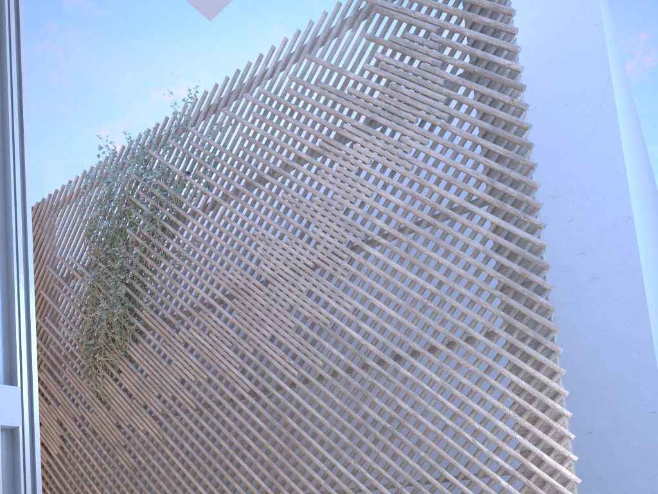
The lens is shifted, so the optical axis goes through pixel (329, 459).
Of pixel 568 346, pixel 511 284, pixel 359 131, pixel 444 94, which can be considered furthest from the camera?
pixel 568 346

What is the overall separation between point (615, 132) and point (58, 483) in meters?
5.17

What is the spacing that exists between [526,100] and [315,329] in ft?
7.79

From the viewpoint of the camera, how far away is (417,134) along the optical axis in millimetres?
3220

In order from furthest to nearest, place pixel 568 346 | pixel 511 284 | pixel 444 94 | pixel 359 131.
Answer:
pixel 568 346
pixel 359 131
pixel 444 94
pixel 511 284

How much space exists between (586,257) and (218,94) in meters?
3.03

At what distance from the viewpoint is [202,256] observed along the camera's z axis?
4.13 meters

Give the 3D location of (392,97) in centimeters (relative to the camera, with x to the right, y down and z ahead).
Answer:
(39, -224, 327)

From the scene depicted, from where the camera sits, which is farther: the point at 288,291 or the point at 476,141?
the point at 288,291

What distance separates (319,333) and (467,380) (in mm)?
1099

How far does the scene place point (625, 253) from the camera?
3.42 metres

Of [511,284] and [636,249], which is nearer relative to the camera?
[511,284]

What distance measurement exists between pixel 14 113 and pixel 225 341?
1.81 meters

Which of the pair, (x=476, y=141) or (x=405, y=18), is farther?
(x=405, y=18)

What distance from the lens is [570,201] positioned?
3.64 metres

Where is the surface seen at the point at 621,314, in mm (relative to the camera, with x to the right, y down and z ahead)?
(1895, -940, 3431)

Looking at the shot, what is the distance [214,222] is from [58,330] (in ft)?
6.70

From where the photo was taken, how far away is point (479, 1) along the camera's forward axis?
2983mm

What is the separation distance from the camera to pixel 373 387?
3.31 m

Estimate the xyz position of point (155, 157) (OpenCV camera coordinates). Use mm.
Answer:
(-1427, -2485, 4357)

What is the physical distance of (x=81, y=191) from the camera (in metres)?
4.98

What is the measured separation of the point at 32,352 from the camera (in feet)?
7.29

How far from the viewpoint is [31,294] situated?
2.25 metres
